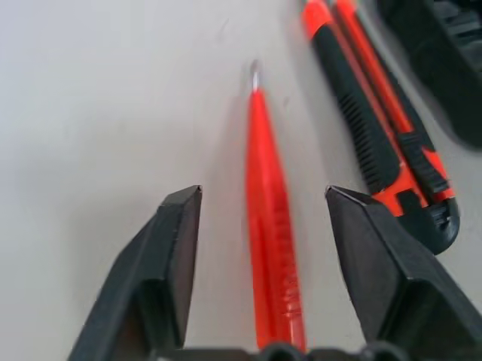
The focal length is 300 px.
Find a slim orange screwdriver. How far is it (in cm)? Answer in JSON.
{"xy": [279, 311], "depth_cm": 9.8}
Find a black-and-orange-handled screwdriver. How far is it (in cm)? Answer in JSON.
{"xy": [429, 216], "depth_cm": 11.4}
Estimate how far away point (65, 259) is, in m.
0.098
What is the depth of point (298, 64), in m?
0.143
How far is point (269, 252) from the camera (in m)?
0.102
